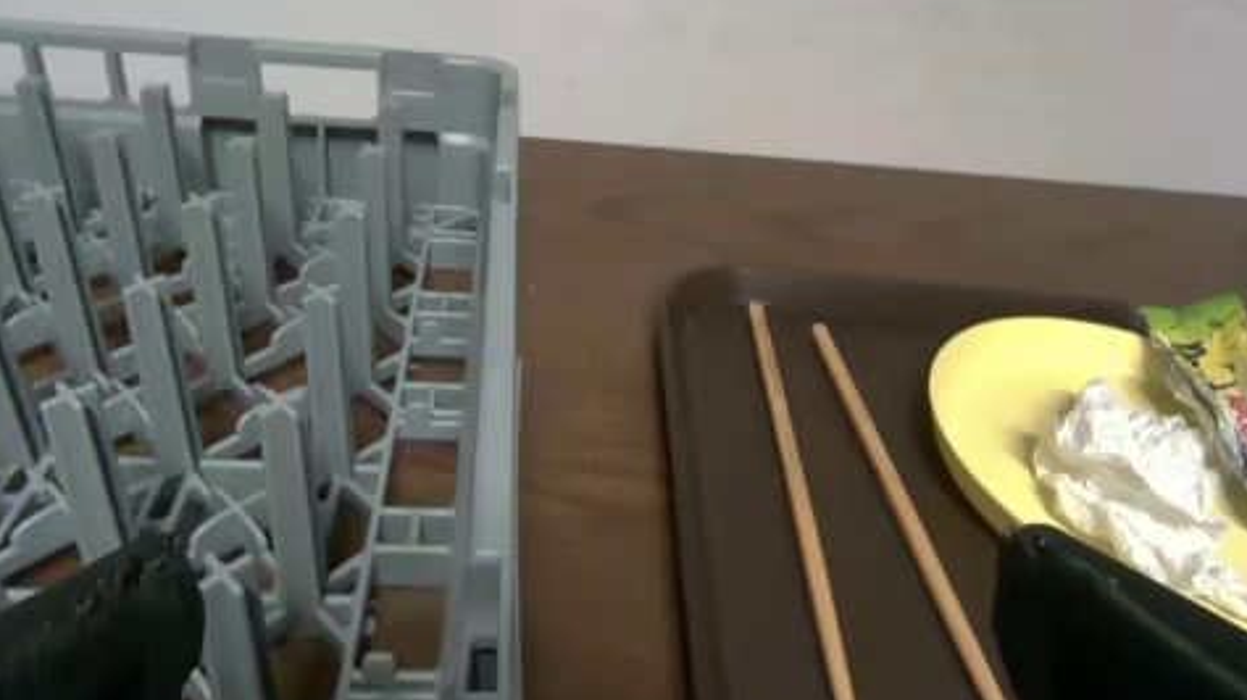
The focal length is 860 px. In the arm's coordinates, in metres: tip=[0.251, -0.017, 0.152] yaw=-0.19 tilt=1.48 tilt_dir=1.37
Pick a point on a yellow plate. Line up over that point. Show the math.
Yellow plate: at (1011, 369)
Spot straight below the gripper: below the image
Offset right in the image ≈ 0.220 m
Offset up in the image ≈ 0.260 m
Image right, in the arm's axes = (cos(yaw), sin(yaw)) = (cos(-0.19), sin(-0.19)) = (0.982, -0.189)
Image up, in the arm's axes = (-sin(yaw), cos(yaw)) = (0.189, 0.982)
Move = offset right × image right + offset up × image up = 0.220 × (0.982, -0.189) + 0.260 × (0.189, 0.982) = (0.265, 0.214) m
Target = tip + move = (0.251, -0.017) + (0.265, 0.214) = (0.516, 0.197) m
Length of the move = √(0.265² + 0.214²) = 0.341 m
Lined up before the move (within 0.02 m)? 0.341 ≥ 0.02, so no
